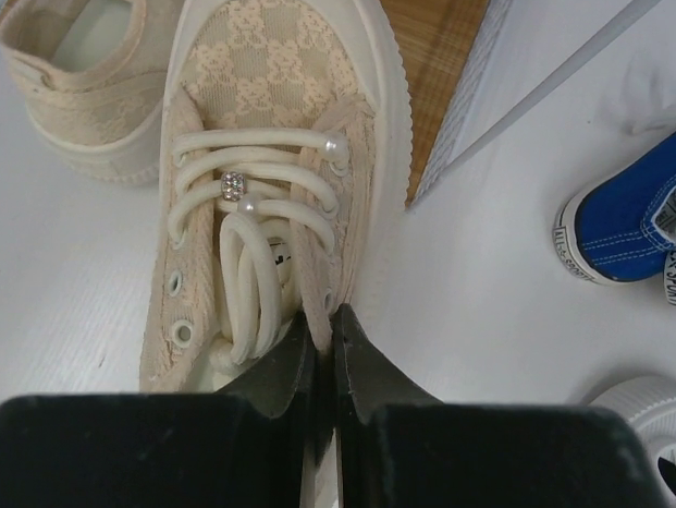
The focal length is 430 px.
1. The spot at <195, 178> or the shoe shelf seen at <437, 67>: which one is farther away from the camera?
The shoe shelf seen at <437, 67>
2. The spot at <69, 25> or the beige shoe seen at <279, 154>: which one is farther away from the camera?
The spot at <69, 25>
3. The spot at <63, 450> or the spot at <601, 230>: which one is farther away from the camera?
The spot at <601, 230>
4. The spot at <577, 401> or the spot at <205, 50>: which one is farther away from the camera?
The spot at <577, 401>
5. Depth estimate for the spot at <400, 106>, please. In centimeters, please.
Roughly 13.9 cm
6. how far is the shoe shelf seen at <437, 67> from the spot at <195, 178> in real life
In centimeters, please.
Roughly 22.2 cm
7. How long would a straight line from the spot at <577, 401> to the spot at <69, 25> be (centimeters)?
Roughly 36.3 cm
